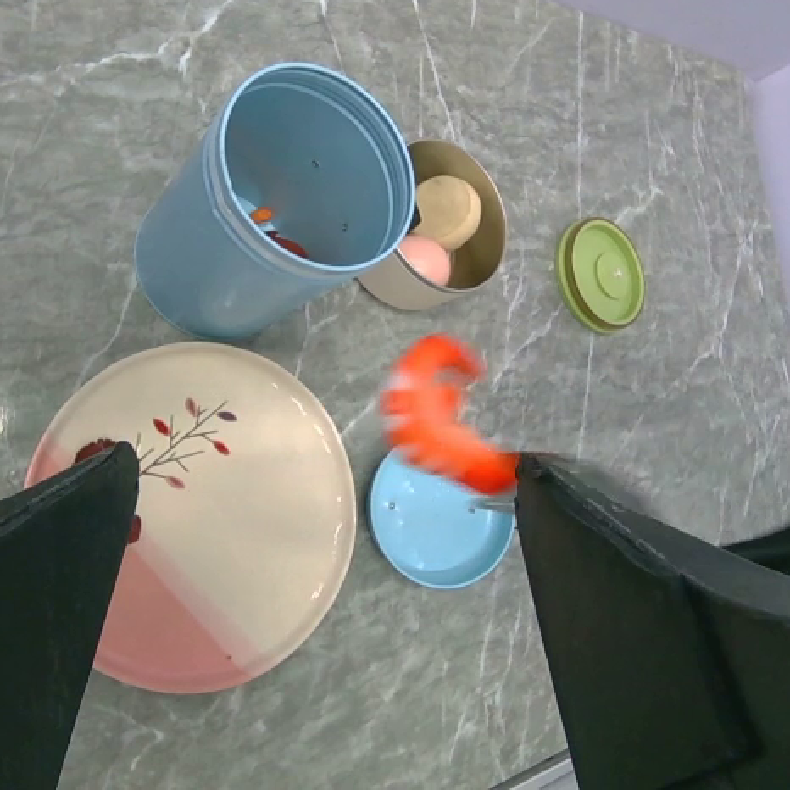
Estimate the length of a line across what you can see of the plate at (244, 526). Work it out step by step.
True size ~ 21.0 cm
Edges: (141, 352), (264, 672)
Size in the image = sqrt((264 - 141)**2 + (672 - 352)**2) = 343 px
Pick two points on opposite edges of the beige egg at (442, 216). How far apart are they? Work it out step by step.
True size ~ 5.0 cm
Edges: (432, 238), (461, 180)
Size in the image = sqrt((461 - 432)**2 + (238 - 180)**2) = 65 px
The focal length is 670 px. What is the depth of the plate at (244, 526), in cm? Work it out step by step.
Depth = focal length * true size / size in the image = 670 * 21.0 / 343 = 41.0 cm
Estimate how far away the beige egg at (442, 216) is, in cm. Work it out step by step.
Depth = focal length * true size / size in the image = 670 * 5.0 / 65 = 51.5 cm
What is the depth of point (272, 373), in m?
0.443
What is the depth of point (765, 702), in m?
0.060
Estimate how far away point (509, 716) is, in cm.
51.9
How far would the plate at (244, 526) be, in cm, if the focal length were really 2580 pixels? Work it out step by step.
Depth = focal length * true size / size in the image = 2580 * 21.0 / 343 = 158.0 cm
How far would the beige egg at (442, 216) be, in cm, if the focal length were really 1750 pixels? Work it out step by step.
Depth = focal length * true size / size in the image = 1750 * 5.0 / 65 = 134.6 cm
